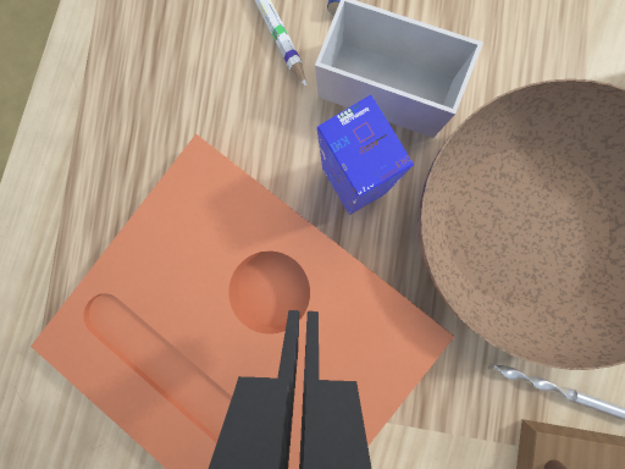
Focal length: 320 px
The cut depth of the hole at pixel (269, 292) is 0.9in.
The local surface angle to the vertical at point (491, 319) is 44 deg.
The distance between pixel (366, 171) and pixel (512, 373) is 7.0in.
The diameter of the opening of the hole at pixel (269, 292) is 2.1in.
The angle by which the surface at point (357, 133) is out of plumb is 90 deg.
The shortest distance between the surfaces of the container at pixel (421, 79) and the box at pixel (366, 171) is 1.0in.
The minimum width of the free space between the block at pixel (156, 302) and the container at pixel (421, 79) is 3.1in.
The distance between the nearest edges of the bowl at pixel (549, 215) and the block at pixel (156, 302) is 0.6in.
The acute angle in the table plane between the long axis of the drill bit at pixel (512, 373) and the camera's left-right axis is 19 deg.
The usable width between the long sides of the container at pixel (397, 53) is 1.6in.
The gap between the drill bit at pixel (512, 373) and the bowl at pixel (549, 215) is 1.1in.
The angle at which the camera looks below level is 85 deg.
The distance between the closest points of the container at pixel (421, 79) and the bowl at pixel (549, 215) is 0.3in.
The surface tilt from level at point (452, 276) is 39 deg.
